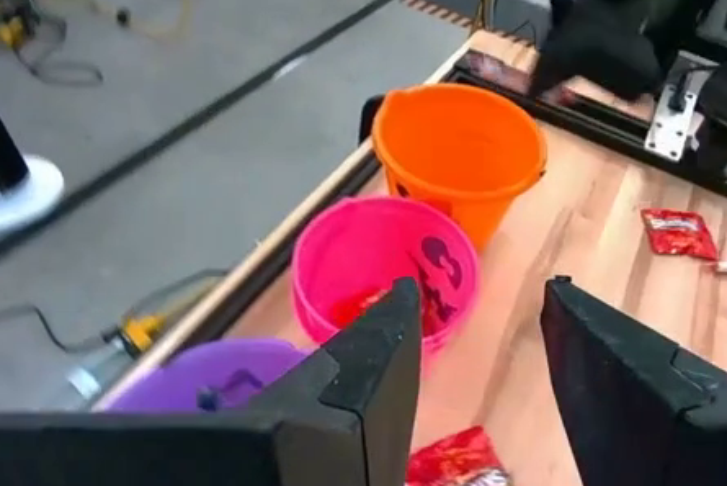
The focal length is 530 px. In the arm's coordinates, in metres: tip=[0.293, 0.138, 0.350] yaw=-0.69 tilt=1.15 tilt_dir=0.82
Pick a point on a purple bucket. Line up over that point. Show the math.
Purple bucket: pixel (226, 369)
Going straight down, the gripper lands: below the picture
Error right in the picture ≈ -0.118 m
Error up in the picture ≈ 0.108 m
Picture right, in the arm's axes = (cos(yaw), sin(yaw)) = (cos(-0.69), sin(-0.69)) = (0.771, -0.637)
Picture up, in the arm's axes = (-sin(yaw), cos(yaw)) = (0.637, 0.771)
Move = error right × picture right + error up × picture up = -0.118 × (0.771, -0.637) + 0.108 × (0.637, 0.771) = (-0.022, 0.158) m
Target = tip + move = (0.293, 0.138) + (-0.022, 0.158) = (0.271, 0.296) m
Distance to move = √((-0.022)² + 0.158²) = 0.160 m
Already lined up (within 0.02 m)? 0.160 ≥ 0.02, so no
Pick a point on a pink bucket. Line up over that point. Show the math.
Pink bucket: pixel (374, 239)
Going straight down, the gripper lands: below the picture
Error right in the picture ≈ -0.032 m
Error up in the picture ≈ 0.260 m
Picture right, in the arm's axes = (cos(yaw), sin(yaw)) = (cos(-0.69), sin(-0.69)) = (0.771, -0.637)
Picture up, in the arm's axes = (-sin(yaw), cos(yaw)) = (0.637, 0.771)
Move = error right × picture right + error up × picture up = -0.032 × (0.771, -0.637) + 0.260 × (0.637, 0.771) = (0.141, 0.221) m
Target = tip + move = (0.293, 0.138) + (0.141, 0.221) = (0.434, 0.359) m
Distance to move = √(0.141² + 0.221²) = 0.262 m
Already lined up (within 0.02 m)? 0.262 ≥ 0.02, so no
